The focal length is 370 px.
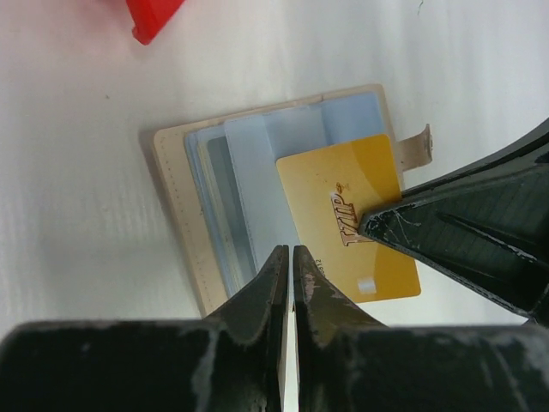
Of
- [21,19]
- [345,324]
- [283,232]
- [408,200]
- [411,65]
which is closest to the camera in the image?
[345,324]

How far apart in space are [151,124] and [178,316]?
0.264 ft

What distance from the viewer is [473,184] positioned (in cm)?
14.6

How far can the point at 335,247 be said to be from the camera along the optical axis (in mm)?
183

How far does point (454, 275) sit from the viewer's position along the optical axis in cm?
15.8

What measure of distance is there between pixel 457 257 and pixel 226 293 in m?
0.10

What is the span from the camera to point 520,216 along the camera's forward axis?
146 mm

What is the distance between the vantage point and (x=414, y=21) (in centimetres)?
26.5

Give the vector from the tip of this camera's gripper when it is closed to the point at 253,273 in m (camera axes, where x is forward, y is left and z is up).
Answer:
(0.027, 0.016, -0.013)

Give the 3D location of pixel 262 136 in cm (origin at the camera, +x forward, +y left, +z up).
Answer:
(17.8, 0.6, 3.3)

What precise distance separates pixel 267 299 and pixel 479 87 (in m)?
0.33

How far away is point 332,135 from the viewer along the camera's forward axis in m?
0.20

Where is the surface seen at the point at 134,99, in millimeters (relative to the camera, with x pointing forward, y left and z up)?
(149, 55, 42)

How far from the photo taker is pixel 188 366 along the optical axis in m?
0.03

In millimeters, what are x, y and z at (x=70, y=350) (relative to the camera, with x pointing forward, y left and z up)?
(32, 17, -12)

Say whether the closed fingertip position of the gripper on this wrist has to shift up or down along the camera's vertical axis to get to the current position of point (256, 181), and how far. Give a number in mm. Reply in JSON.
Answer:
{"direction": "up", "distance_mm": 31}

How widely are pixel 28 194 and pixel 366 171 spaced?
0.13 meters

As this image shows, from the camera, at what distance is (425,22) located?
10.70 inches

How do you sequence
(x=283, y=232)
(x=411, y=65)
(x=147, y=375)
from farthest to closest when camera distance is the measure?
(x=411, y=65)
(x=283, y=232)
(x=147, y=375)

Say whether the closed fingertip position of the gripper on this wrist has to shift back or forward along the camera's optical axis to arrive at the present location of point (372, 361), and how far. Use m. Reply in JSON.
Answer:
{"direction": "back", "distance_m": 0.119}

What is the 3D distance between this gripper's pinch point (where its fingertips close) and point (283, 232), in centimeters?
3.6

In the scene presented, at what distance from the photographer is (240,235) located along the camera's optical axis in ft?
0.56

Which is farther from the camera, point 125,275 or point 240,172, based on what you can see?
point 240,172

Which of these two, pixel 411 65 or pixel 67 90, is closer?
pixel 67 90

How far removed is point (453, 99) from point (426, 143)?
0.11 m

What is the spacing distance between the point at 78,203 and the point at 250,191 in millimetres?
70

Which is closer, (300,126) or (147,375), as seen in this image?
(147,375)
